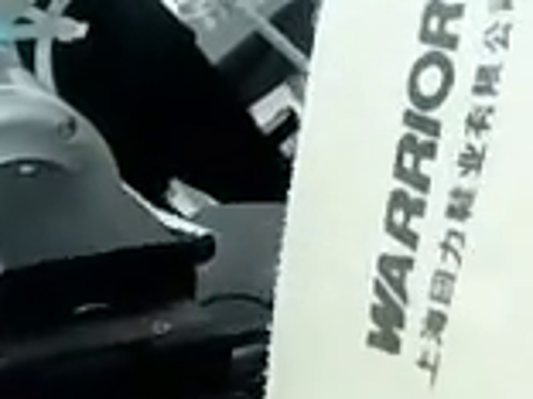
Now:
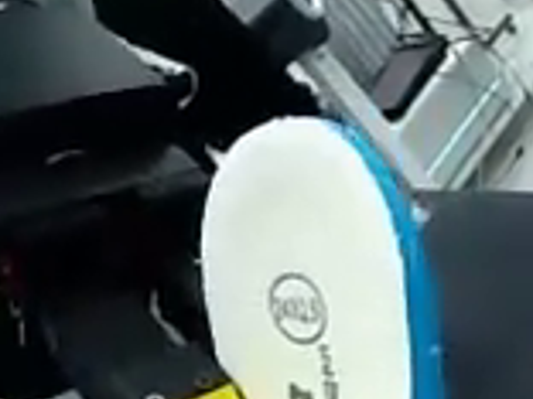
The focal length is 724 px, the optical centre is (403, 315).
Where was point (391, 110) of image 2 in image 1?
hidden
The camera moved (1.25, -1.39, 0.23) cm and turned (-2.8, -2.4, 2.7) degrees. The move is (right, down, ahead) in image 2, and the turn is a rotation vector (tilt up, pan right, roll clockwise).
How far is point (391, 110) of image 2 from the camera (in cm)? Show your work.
Match in image 1: hidden, so can't triangulate
Depth by eye: about 166.9 cm
